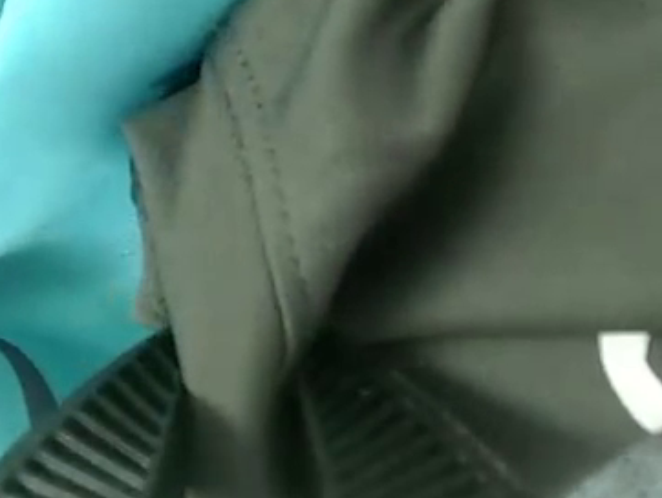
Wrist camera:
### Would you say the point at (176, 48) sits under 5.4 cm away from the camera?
Nope

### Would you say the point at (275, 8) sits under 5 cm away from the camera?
Nope

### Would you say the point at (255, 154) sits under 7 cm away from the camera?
Nope

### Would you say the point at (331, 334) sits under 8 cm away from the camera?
Nope

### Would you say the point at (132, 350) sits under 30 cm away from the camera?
Yep

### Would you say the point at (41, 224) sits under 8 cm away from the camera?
Nope

